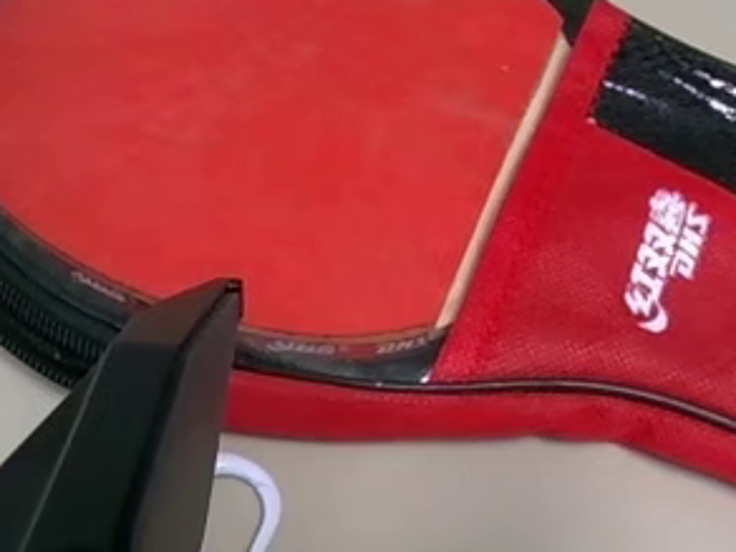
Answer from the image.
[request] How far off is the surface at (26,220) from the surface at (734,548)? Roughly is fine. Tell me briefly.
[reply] Roughly 6 inches in a straight line.
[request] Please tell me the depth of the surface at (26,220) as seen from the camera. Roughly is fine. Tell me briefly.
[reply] About 8 inches from the camera.
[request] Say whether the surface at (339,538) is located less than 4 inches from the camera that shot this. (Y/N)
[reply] N
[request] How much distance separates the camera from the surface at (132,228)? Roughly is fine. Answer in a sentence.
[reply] The surface at (132,228) sits about 8 inches away.
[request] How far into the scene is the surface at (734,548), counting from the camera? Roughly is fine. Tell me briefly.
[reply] About 8 inches.
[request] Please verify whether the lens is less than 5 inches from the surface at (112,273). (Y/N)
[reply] N
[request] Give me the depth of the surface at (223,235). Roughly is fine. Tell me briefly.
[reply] Depth: 8 inches.
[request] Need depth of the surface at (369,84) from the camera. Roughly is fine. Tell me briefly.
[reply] Somewhere near 9 inches.
